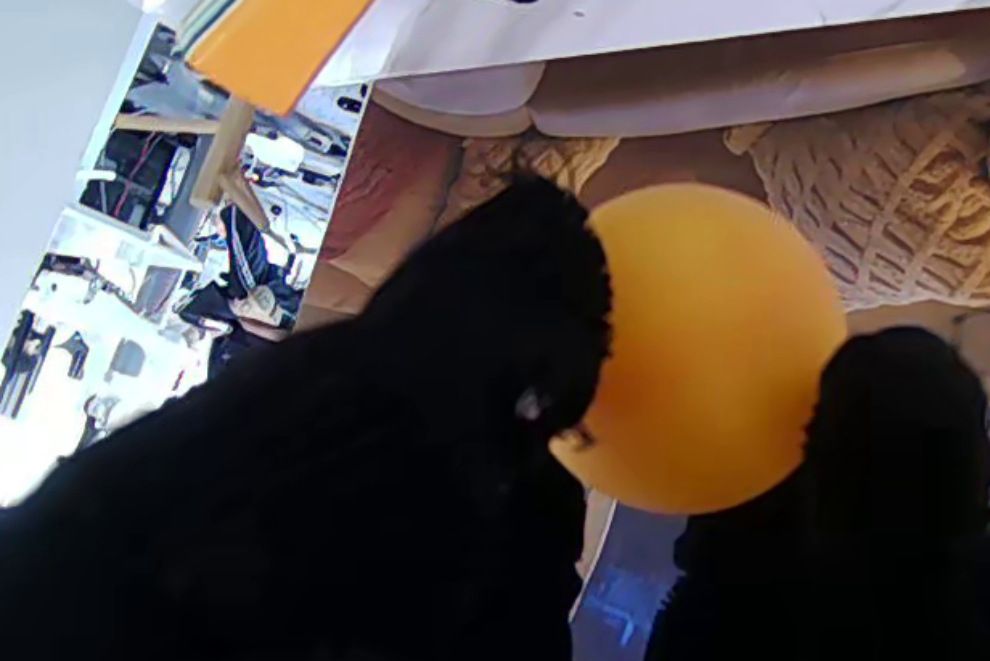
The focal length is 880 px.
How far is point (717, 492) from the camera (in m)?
0.116
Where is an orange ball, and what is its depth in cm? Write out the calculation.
Pixel: (724, 291)
Edges: (679, 511), (731, 192)
Apparent size = sqrt((731 - 679)**2 + (511 - 192)**2) = 323 px
Actual size ~ 4.2 cm
Distance = focal length * actual size / apparent size = 880 * 4.2 / 323 = 11.4 cm
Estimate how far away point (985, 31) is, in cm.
55.4
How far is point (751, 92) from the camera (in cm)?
66.1
